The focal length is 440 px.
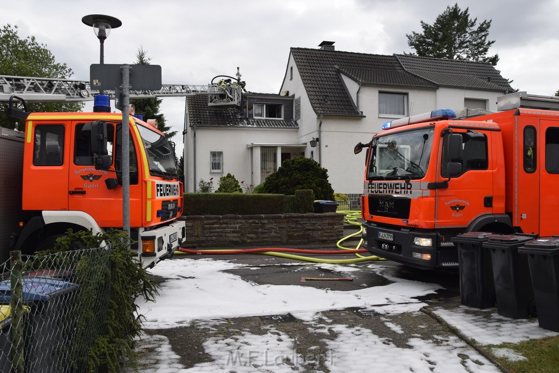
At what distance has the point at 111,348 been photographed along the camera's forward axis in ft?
11.7

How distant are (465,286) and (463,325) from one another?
3.09 ft

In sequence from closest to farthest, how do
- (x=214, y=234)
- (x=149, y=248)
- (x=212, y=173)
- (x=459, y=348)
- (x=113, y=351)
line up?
1. (x=113, y=351)
2. (x=459, y=348)
3. (x=149, y=248)
4. (x=214, y=234)
5. (x=212, y=173)

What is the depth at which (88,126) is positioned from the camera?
5.75 metres

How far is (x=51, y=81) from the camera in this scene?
14.7m

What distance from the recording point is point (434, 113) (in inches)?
285

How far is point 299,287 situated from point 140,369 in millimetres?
3420

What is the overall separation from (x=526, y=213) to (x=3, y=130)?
785cm

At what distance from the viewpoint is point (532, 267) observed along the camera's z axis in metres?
4.95

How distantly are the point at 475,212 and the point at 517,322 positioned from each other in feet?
6.77

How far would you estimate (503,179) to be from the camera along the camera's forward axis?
275 inches

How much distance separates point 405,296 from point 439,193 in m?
1.63

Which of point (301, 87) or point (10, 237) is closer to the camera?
point (10, 237)

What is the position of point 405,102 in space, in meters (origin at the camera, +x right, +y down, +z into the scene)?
(6.39, -4.24, 22.22)

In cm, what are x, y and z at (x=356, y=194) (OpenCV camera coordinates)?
(376, 37, 2130)

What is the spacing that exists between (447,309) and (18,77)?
12.5 metres

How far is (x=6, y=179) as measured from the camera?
594 cm

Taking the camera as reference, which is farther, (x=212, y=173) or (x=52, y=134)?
(x=212, y=173)

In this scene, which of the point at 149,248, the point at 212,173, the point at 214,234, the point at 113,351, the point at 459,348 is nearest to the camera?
the point at 113,351

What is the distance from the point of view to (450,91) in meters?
22.6

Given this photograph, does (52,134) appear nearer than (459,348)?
No

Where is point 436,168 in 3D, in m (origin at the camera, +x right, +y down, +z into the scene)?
(2.39, -0.27, 6.67)

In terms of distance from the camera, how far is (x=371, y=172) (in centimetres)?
820
